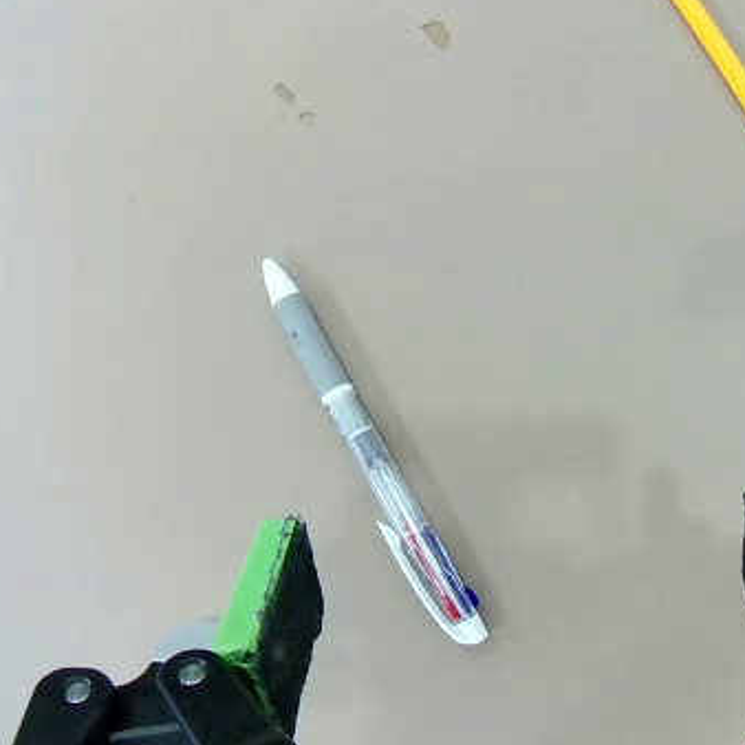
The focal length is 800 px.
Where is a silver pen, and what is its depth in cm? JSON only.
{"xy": [366, 452], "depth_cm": 24.8}
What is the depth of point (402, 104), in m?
0.269
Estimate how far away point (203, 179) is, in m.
0.279
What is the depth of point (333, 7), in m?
0.278
